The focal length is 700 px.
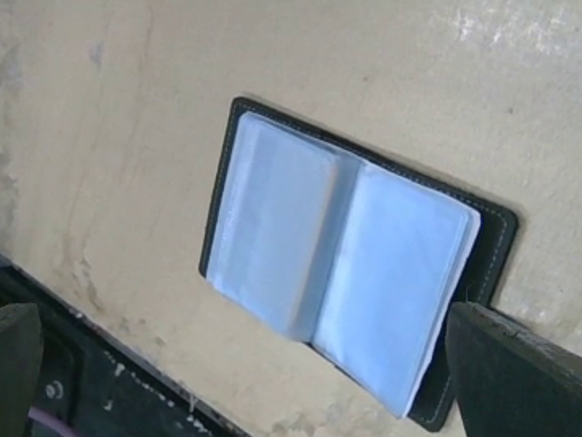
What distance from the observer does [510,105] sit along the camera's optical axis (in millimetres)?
274

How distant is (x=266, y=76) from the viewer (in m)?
0.352

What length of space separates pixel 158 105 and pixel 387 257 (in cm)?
17.8

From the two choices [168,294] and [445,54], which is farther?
[168,294]

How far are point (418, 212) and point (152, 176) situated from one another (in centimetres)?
18.8

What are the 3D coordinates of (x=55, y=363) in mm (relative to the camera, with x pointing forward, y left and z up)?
(494, 169, -104)

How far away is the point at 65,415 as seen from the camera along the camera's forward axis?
496 millimetres

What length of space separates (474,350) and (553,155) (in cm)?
15.7

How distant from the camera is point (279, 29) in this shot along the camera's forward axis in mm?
343

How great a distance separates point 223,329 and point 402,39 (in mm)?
189

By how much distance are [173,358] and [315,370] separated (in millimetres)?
111

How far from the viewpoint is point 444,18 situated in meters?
0.288

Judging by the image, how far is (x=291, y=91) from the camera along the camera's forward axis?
0.343m

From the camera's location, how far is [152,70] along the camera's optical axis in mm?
409

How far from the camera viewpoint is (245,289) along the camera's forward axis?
36.0 centimetres

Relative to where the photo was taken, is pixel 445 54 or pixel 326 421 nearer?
pixel 445 54

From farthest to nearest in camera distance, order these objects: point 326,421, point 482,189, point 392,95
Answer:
point 326,421, point 392,95, point 482,189

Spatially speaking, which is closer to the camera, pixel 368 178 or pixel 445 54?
pixel 445 54

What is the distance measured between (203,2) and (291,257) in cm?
14.8

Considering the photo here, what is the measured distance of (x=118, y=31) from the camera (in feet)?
1.394

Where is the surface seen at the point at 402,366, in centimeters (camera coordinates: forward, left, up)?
(30.3, -4.7, -6.3)

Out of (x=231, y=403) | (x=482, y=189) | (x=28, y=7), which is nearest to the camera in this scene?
(x=482, y=189)

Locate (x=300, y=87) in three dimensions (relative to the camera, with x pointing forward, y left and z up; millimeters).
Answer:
(339, -4, 63)
